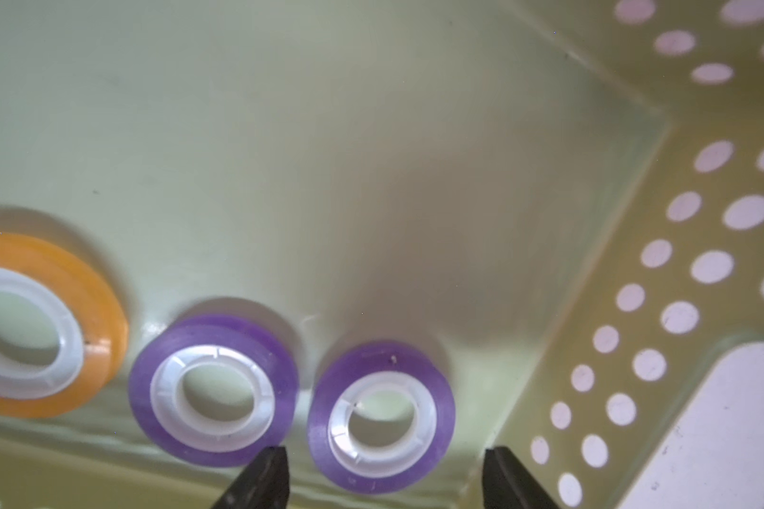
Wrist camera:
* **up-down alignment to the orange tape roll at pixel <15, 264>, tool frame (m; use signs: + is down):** -0.051
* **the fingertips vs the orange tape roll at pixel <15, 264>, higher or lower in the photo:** lower
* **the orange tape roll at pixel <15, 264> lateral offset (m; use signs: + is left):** 0.112
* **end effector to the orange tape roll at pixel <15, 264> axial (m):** 0.023
